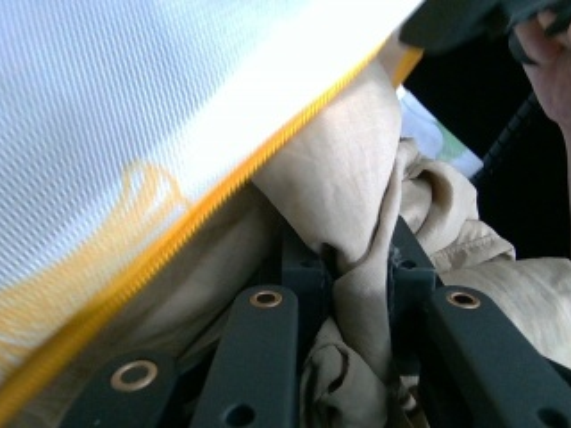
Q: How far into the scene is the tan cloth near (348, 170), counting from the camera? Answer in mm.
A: 80 mm
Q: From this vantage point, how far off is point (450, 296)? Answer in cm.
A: 6.9 cm
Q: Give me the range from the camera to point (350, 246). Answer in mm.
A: 79 mm
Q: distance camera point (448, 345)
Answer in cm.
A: 5.9 cm
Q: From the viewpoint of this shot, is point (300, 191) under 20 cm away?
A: yes
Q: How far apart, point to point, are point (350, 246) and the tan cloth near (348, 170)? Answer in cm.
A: 1.6 cm
